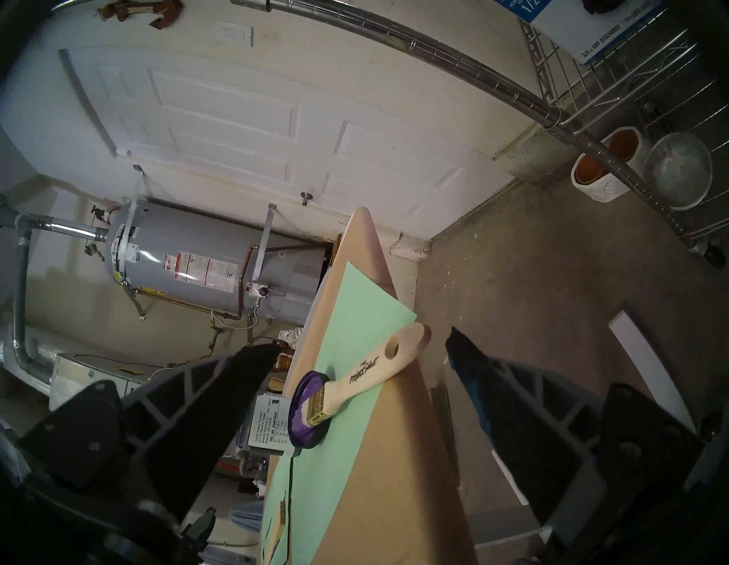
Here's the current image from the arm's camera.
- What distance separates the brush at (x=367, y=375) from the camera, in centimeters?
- ~15.7 centimeters
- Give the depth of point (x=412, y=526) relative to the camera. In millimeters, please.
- ~90 millimeters
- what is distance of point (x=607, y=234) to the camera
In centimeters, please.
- ~73.0 centimeters
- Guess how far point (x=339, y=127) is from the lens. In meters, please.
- ~1.061 meters
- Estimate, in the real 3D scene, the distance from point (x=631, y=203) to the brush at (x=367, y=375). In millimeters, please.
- ~969 millimeters
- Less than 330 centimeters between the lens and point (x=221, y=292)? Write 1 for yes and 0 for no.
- 1
